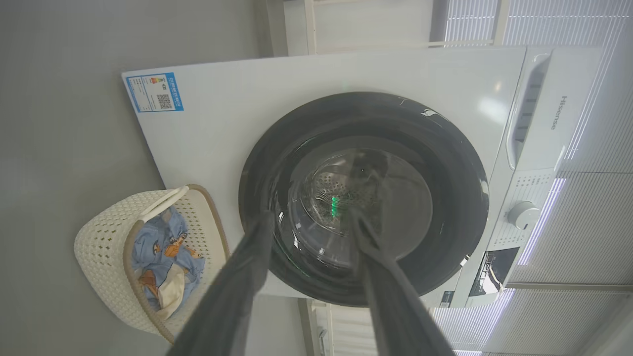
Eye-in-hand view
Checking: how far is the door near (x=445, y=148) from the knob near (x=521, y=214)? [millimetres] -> 227
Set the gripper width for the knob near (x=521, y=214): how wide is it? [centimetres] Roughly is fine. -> 5
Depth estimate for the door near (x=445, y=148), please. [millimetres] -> 393
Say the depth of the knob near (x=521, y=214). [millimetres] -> 457
